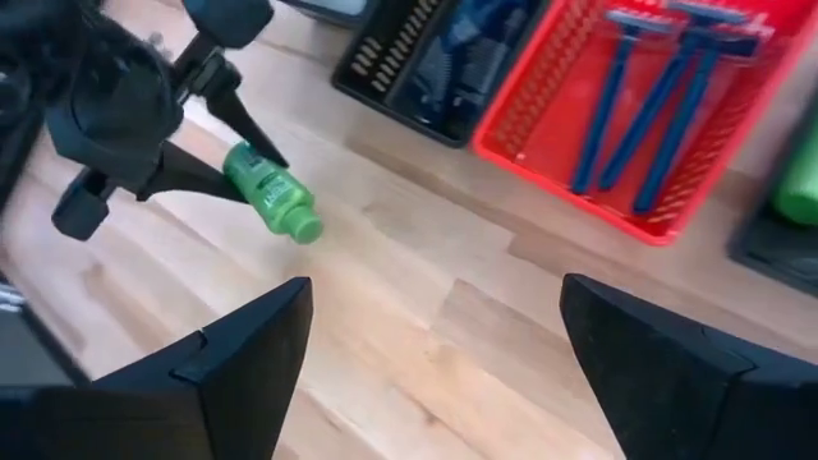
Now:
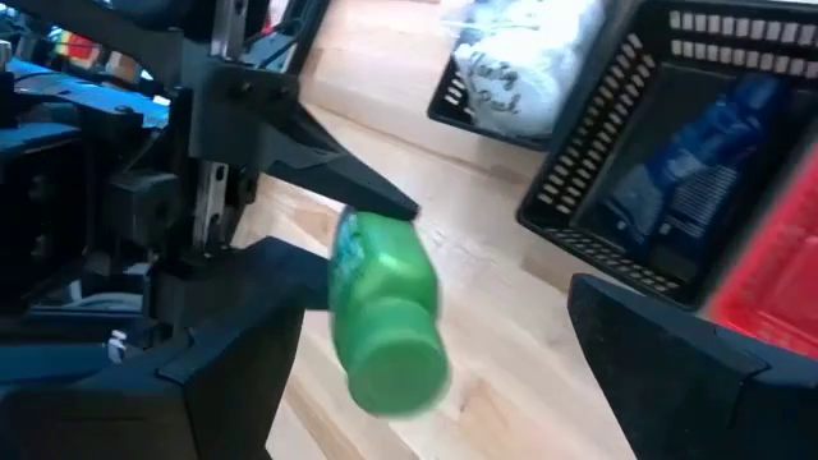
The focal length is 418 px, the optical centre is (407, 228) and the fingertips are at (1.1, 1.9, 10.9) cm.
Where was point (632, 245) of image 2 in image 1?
[432, 116]
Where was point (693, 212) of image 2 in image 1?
[477, 84]
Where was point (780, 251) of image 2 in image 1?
[530, 88]
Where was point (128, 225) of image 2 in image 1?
out of view
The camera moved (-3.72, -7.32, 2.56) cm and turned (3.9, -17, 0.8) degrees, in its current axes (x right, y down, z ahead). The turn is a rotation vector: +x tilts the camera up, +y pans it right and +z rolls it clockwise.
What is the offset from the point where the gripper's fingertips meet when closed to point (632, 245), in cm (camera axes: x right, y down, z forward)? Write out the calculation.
In image 1: (432, 116)
Lens distortion: small
Without the rotation = (432, 116) rotated by (-3.9, 17, -0.8) degrees = (560, 139)
Parallax in y = 139 - 245 = -106 px
Pixels from centre = 139 - 228 = -89 px
Depth = (focal length * move down - pixels from centre * move ahead) / parallax = (418 * (-7.32) - (-89) * 2.56) / (-106) = (-3059.76 - (-227.84)) / (-106) = -2831.92 / (-106) = 26.7 cm
Right of the camera = (x - centre x) * depth / focal length = (632 - 407) * 26.7 / 418 = 14.4 cm
Down from the camera = (y - centre y) * depth / focal length = (245 - 228) * 26.7 / 418 = 1.1 cm
From the fingertips = (right, down, depth) - fingertips = (14.4, 1.1, 26.7) - (1.1, 1.9, 10.9) = (13.3, -0.8, 15.8) cm
If I closed now, would that point be between the fingertips? no
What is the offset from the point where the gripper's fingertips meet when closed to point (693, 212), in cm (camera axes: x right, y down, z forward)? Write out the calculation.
In image 1: (477, 84)
Lens distortion: small
Without the rotation = (477, 84) rotated by (-3.9, 17, -0.8) degrees = (610, 101)
Parallax in y = 101 - 212 = -111 px
Pixels from centre = 101 - 228 = -127 px
Depth = (focal length * move down - pixels from centre * move ahead) / parallax = (418 * (-7.32) - (-127) * 2.56) / (-111) = (-3059.76 - (-325.12)) / (-111) = -2734.64 / (-111) = 24.6 cm
Right of the camera: about 17.0 cm
Down from the camera: about -0.9 cm
From the fingertips = (right, down, depth) - fingertips = (17.0, -0.9, 24.6) - (1.1, 1.9, 10.9) = (15.9, -2.8, 13.7) cm
If I closed now, would that point be between the fingertips? no
